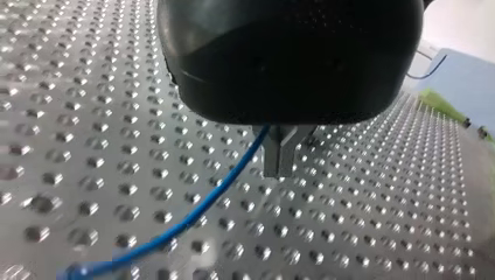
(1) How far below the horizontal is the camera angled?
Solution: approximately 27°
